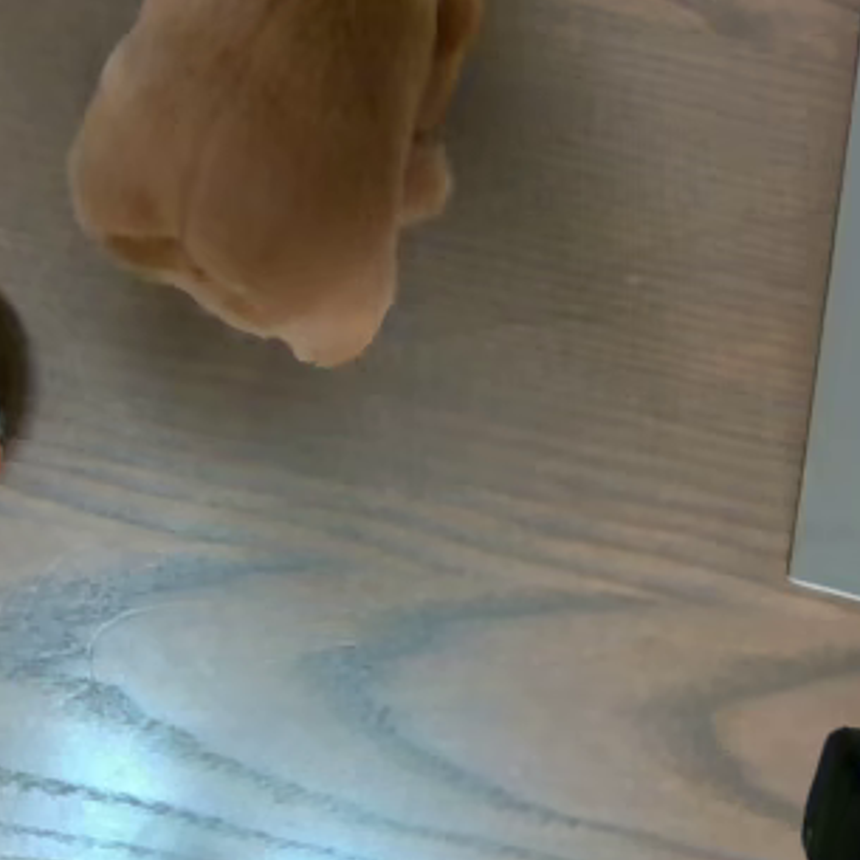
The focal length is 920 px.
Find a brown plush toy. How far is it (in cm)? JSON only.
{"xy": [258, 159], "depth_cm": 20.0}
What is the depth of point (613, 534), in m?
0.291
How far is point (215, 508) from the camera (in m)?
0.273
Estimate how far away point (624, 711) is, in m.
0.293
